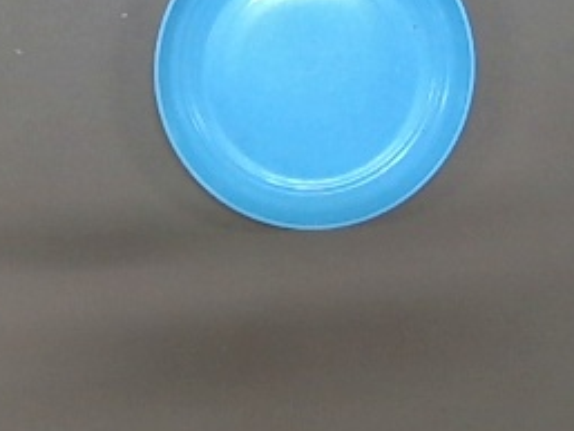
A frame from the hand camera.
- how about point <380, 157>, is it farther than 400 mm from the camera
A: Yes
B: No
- A
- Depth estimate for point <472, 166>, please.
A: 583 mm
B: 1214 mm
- A
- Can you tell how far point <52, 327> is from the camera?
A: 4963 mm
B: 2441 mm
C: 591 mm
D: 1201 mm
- C
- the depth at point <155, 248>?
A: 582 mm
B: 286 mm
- A
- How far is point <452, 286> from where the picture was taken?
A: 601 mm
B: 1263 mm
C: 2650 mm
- A
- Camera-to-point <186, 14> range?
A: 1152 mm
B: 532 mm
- B
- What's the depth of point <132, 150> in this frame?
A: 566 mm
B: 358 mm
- A
